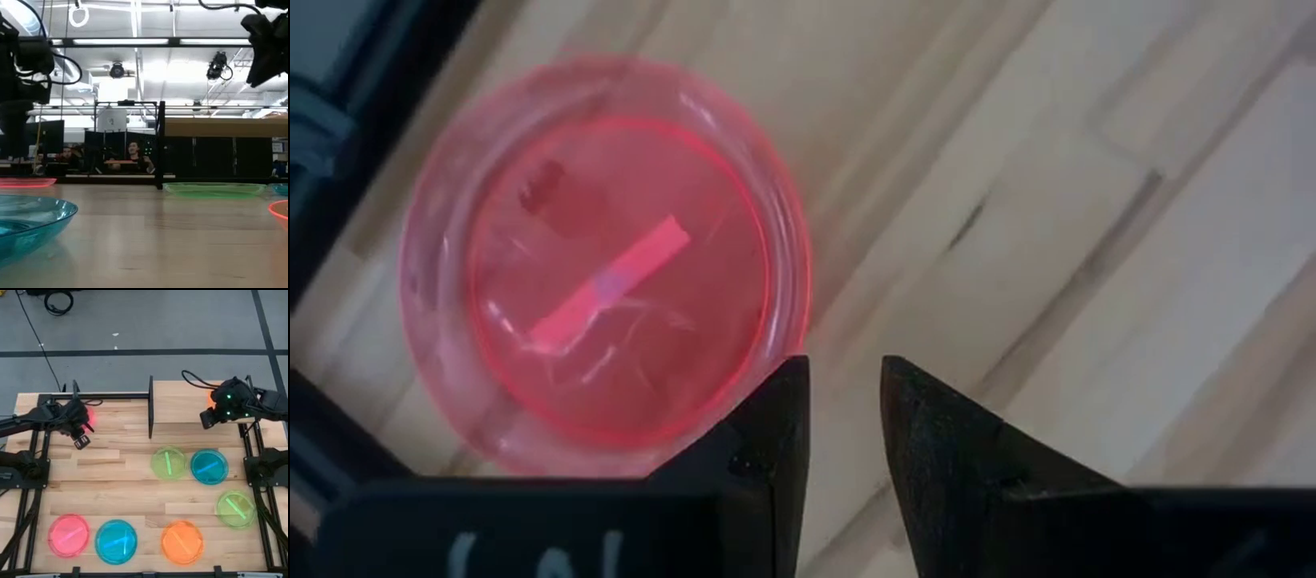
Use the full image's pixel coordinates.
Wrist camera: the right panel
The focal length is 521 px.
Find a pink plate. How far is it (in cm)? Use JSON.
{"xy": [603, 275], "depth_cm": 19.3}
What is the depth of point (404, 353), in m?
0.205
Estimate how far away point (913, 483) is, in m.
0.085
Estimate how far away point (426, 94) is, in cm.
20.2
